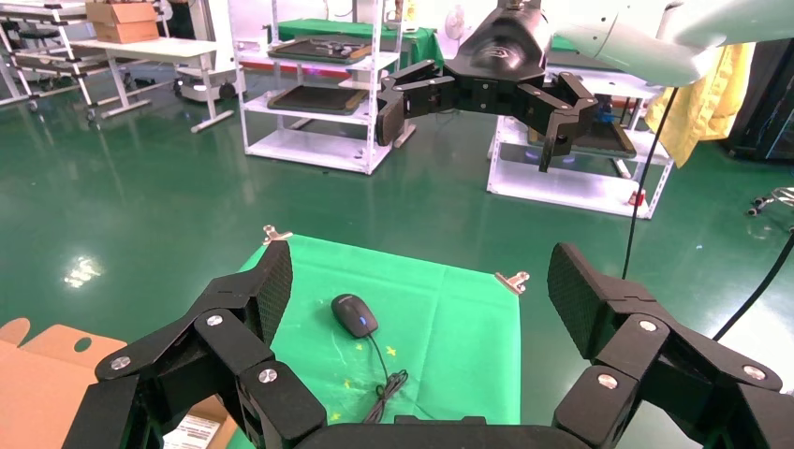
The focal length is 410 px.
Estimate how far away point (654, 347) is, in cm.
9.5
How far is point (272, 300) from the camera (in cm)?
13.5
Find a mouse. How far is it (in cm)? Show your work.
Location: (354, 315)
Endpoints: (341, 325), (366, 305)
Size in the image = √((366 - 341)² + (325 - 305)²) = 32 px
True size ≈ 6.8 cm
Depth = focal length · true size / size in the image = 410 · 6.8 / 32 = 87.1 cm
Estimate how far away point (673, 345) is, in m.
0.104
